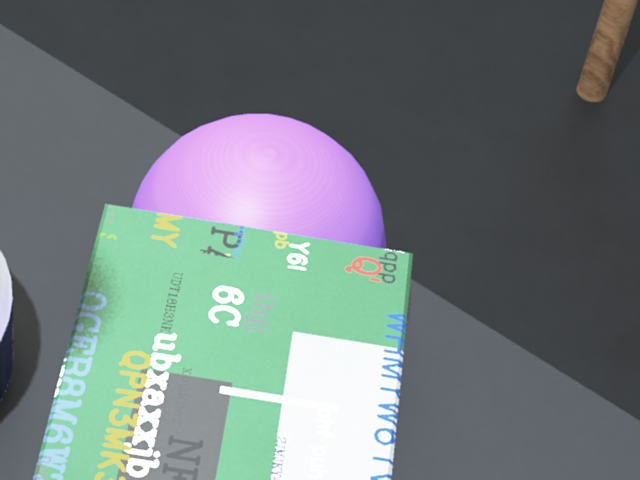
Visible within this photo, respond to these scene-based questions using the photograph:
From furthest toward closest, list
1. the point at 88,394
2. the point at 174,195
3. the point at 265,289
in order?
the point at 174,195, the point at 265,289, the point at 88,394

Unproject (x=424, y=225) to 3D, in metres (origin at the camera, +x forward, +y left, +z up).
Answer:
(1.484, -0.089, 0.012)

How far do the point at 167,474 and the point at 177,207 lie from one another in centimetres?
17.6

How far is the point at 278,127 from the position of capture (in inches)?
18.91

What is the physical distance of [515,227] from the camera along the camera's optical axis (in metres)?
1.50

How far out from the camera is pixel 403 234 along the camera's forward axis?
1.47 metres

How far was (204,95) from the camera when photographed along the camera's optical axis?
1.56 meters

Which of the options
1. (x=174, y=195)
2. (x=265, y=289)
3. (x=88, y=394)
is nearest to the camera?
(x=88, y=394)

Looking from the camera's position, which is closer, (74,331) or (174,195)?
(74,331)

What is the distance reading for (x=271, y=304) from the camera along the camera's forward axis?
32.7 cm

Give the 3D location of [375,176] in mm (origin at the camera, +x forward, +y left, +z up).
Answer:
(1515, -48, 55)

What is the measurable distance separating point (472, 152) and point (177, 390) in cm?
125.3

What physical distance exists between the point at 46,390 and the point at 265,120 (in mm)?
101

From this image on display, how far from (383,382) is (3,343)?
0.18 meters

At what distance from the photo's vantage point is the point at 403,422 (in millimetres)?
508

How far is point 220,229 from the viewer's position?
0.34 m

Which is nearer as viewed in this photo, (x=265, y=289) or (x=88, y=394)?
(x=88, y=394)

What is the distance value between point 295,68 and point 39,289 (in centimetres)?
108.5

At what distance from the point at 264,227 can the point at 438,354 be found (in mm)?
91

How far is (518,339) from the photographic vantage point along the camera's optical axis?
141.3 cm

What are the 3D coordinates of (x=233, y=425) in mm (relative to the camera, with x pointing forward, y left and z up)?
(308, 15, -33)

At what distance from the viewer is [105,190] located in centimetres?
55.4
